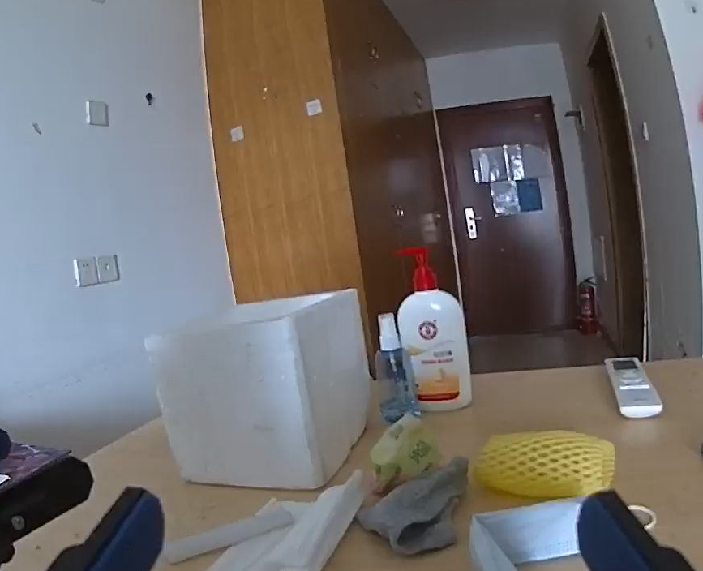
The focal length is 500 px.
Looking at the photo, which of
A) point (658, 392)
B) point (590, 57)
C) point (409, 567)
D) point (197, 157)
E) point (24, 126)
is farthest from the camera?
point (590, 57)

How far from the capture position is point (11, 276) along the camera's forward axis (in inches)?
43.77

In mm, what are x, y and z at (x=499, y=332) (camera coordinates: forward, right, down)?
(4255, 1304, 396)

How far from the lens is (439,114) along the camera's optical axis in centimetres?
419.9

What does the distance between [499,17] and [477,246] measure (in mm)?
1972

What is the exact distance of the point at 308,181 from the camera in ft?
6.457

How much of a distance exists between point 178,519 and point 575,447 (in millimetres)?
350

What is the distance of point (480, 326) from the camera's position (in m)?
4.292

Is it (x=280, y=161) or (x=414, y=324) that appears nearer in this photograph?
(x=414, y=324)

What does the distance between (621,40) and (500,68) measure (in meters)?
2.223

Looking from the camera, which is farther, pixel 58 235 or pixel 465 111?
pixel 465 111

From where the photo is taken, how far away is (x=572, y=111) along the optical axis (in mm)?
3707

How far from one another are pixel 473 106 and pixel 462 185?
2.373ft

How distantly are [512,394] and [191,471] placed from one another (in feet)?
1.307

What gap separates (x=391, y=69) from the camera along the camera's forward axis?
9.345ft

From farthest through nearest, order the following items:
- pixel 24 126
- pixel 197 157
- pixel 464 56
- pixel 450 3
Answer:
1. pixel 464 56
2. pixel 450 3
3. pixel 197 157
4. pixel 24 126

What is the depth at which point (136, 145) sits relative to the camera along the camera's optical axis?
5.348ft

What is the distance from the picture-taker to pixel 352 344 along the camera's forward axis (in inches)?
21.23

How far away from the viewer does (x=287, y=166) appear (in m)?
1.989

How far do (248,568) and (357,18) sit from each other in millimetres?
2557

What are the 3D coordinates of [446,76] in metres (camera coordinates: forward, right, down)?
(4.143, 0.825, -1.896)

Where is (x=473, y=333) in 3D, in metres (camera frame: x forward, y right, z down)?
(4.332, 1.083, 0.419)
